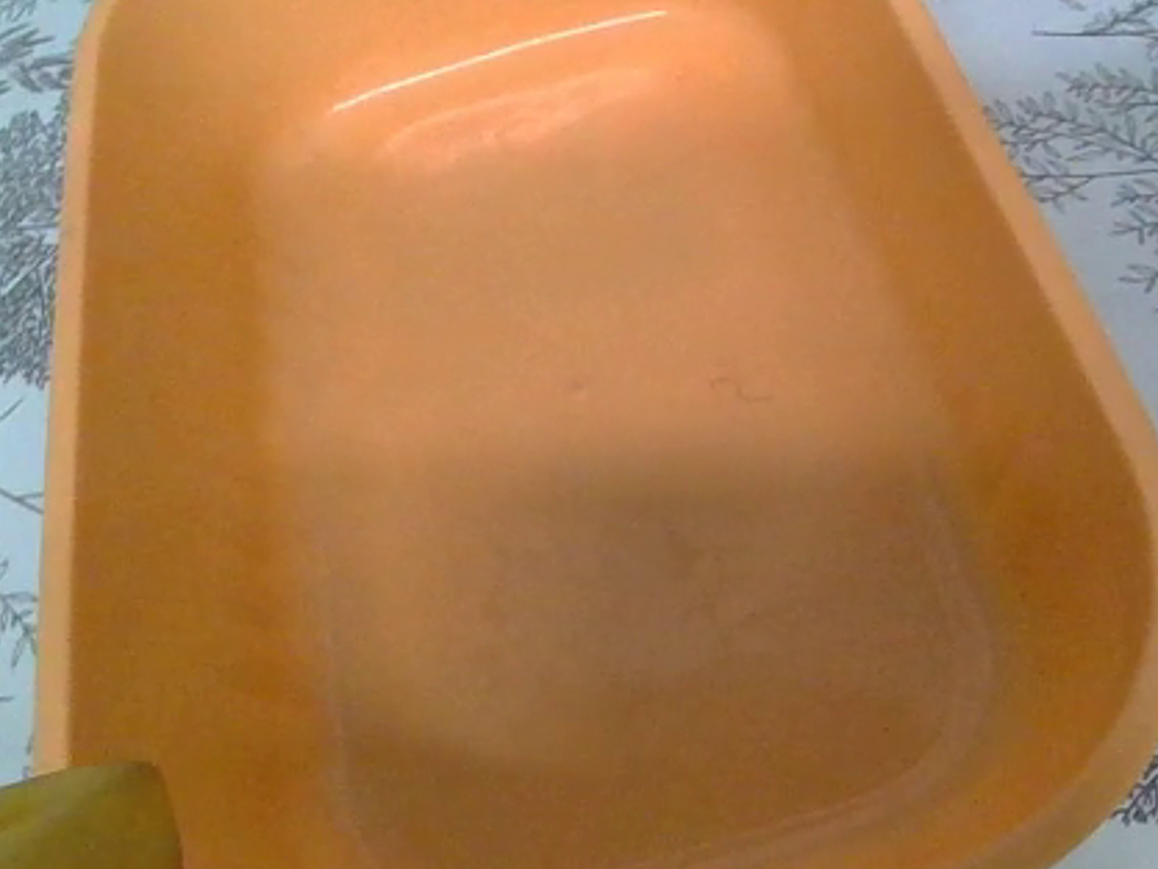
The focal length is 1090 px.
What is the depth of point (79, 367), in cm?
18.3
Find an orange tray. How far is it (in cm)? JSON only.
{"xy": [623, 551], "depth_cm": 22.0}
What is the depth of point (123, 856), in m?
0.087
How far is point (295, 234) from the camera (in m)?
0.268
